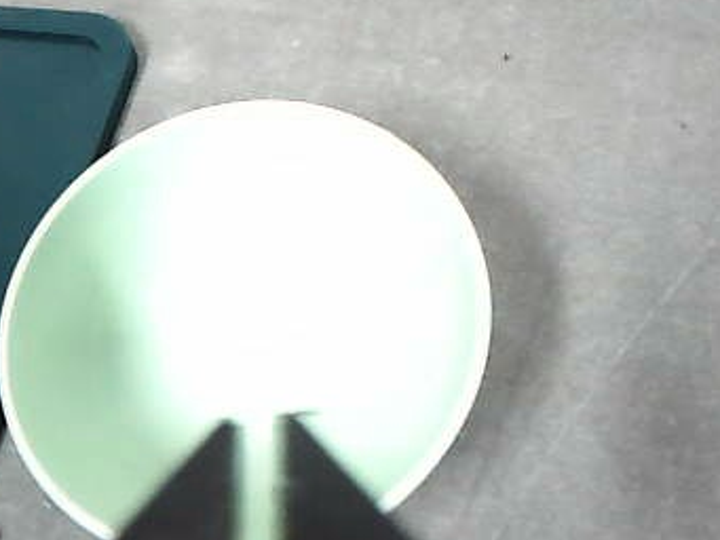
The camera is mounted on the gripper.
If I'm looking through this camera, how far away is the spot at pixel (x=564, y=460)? Around 28.7 cm
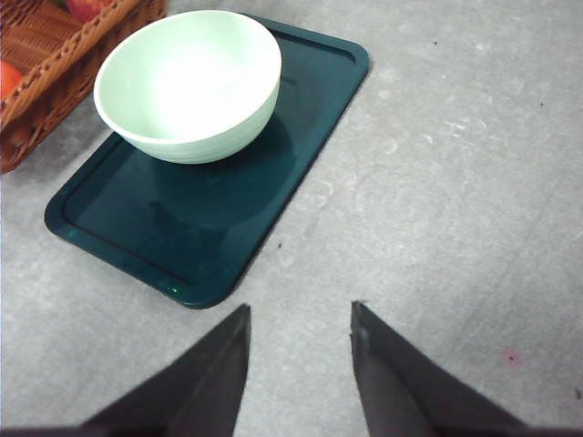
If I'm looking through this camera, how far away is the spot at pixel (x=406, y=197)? Around 30.1 cm
